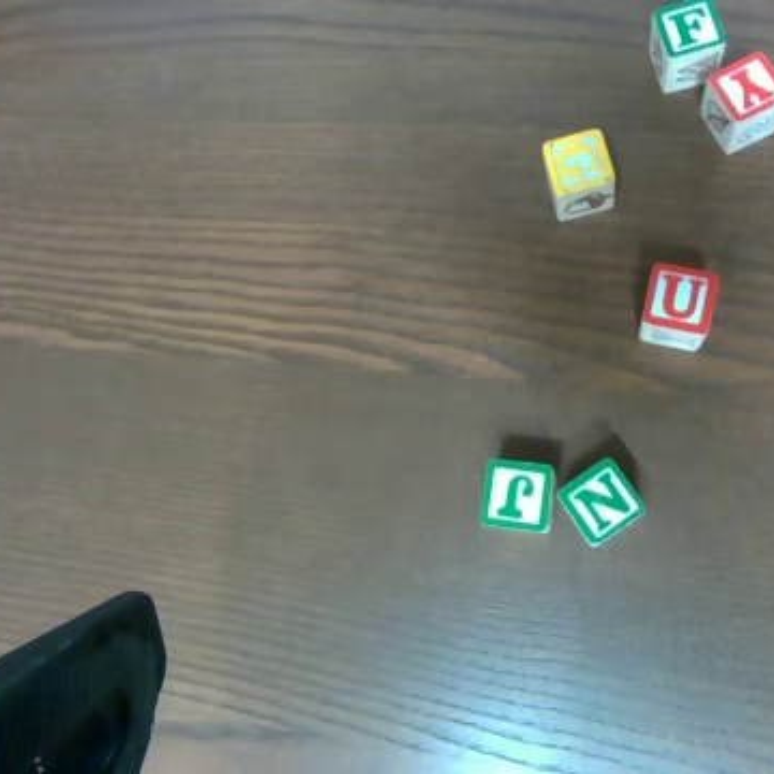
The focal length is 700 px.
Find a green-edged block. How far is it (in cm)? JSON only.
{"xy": [600, 497], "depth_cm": 30.9}
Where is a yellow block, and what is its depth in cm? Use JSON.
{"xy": [577, 153], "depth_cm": 34.4}
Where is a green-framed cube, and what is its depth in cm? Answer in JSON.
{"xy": [682, 35], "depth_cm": 34.9}
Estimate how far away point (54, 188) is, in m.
0.423
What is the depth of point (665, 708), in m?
0.315
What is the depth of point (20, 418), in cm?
39.4
